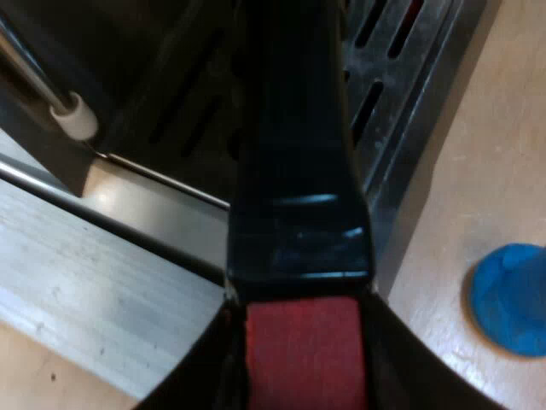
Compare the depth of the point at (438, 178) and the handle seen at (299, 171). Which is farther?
point at (438, 178)
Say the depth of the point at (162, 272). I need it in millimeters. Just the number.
209
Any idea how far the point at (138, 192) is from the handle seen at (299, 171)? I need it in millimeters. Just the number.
138
